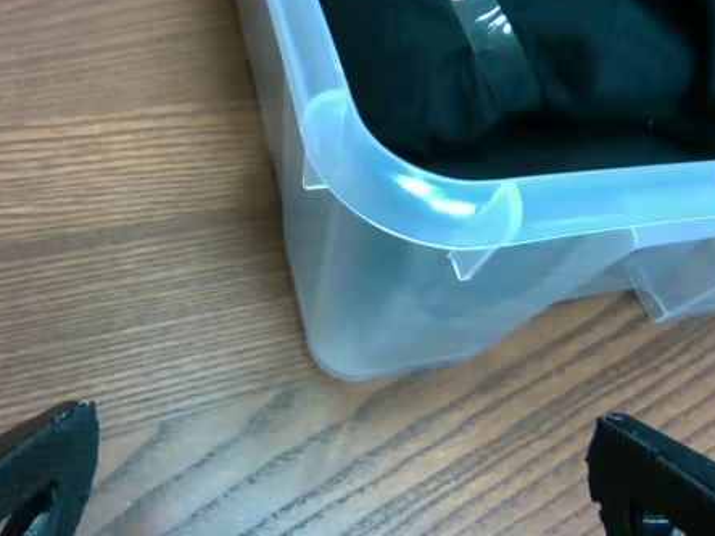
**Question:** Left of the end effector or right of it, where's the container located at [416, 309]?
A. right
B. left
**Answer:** A

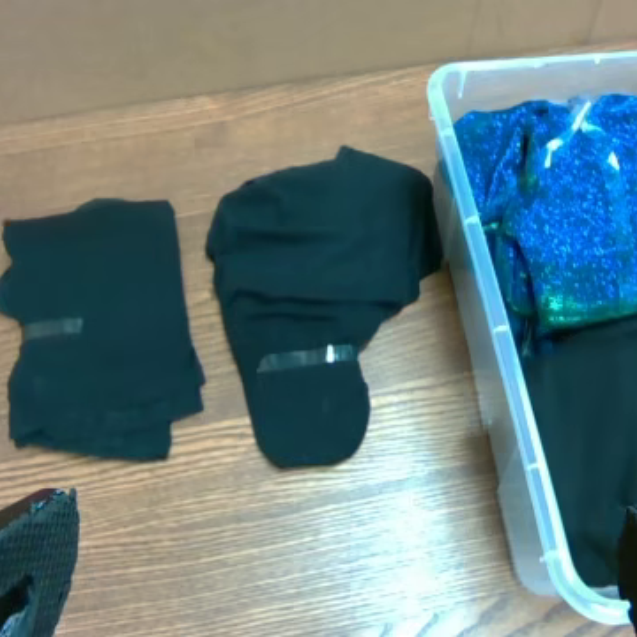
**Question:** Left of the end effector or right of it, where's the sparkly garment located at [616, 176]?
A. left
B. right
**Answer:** B

